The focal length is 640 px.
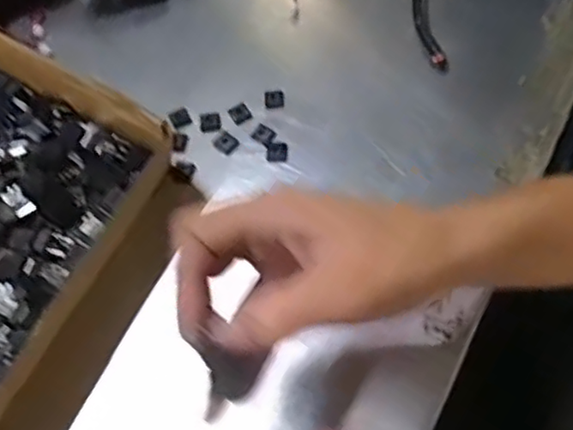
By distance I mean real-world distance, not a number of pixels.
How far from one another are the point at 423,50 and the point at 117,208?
24.0 centimetres

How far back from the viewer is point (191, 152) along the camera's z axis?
44.5 centimetres

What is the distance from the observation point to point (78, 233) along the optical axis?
0.399 m

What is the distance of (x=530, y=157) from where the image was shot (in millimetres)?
410

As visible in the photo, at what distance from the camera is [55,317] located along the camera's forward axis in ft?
1.256

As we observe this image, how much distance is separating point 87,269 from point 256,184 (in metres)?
0.115

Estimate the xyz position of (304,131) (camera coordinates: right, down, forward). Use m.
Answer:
(0.015, -0.057, 0.440)

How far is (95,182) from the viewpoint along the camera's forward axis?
0.412m

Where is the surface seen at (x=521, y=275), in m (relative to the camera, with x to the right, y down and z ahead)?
(0.118, 0.030, 0.307)

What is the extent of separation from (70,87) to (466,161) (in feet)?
0.839

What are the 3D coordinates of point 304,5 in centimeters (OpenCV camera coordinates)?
(1.6, -16.2, 49.8)

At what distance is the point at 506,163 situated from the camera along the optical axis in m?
0.412

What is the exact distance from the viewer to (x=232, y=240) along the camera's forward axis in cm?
27.1

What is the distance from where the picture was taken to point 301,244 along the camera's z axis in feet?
0.857

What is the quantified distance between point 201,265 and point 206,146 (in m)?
0.183

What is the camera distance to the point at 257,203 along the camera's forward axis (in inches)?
10.44
